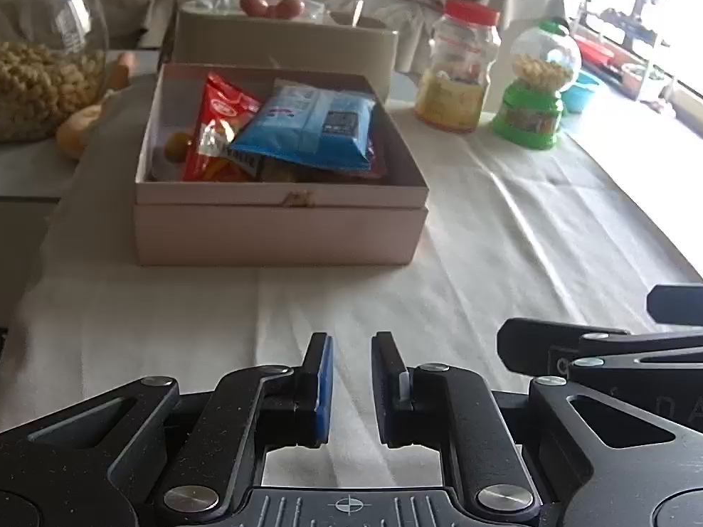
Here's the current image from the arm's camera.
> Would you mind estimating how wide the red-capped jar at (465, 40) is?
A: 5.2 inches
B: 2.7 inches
B
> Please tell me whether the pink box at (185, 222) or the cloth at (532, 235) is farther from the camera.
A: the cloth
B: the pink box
A
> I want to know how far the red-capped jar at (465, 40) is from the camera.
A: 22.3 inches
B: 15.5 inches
A
